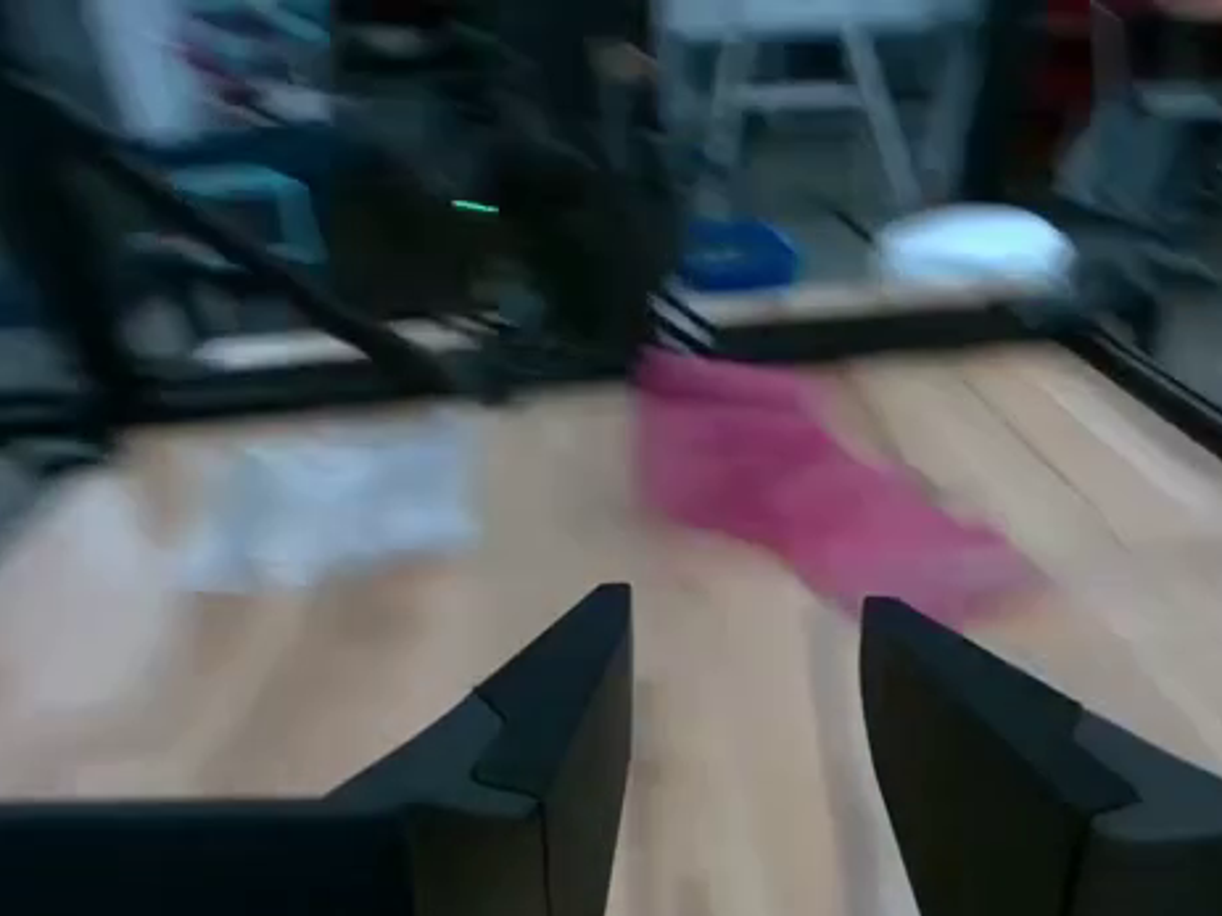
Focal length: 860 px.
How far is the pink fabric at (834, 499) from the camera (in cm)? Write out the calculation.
True span ≈ 23.7 cm
Edges: (639, 398), (1012, 591)
Span in the image = √((1012 − 639)² + (591 − 398)²) = 420 px
Depth = focal length × true span / span in the image = 860 × 23.7 / 420 = 48.5 cm
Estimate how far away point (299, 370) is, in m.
0.68
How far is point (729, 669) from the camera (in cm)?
37.1
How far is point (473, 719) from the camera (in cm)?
7.0
